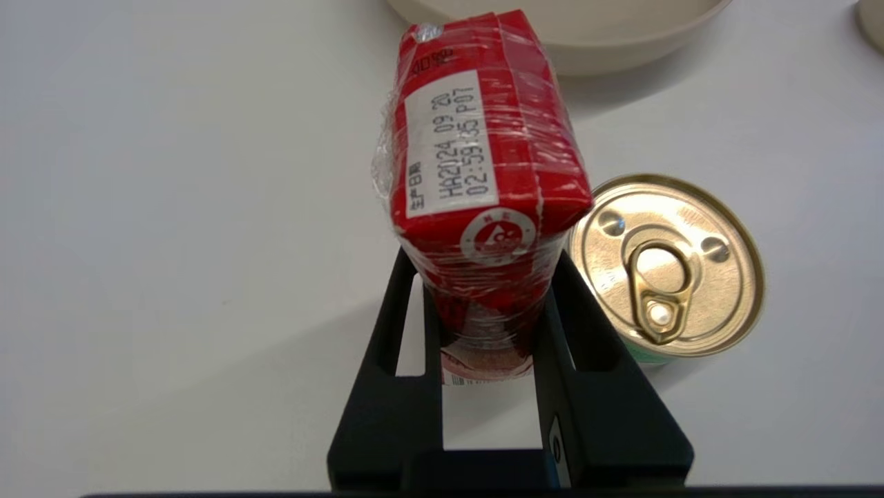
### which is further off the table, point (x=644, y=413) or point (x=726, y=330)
Of point (x=644, y=413) and point (x=726, y=330), point (x=644, y=413) is higher.

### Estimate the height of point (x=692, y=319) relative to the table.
Relative to the table, the height of point (x=692, y=319) is 0.033 m.

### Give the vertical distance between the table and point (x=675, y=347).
Point (x=675, y=347) is 0.033 m above the table.

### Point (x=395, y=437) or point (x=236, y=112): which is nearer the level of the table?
Of point (x=395, y=437) and point (x=236, y=112), point (x=236, y=112) is lower.

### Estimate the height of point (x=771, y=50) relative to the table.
Point (x=771, y=50) is 0.000 m above the table.

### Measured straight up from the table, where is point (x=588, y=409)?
Measured up from the table, point (x=588, y=409) is at 0.095 m.

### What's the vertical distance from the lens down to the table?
The camera is 0.167 m above the table.

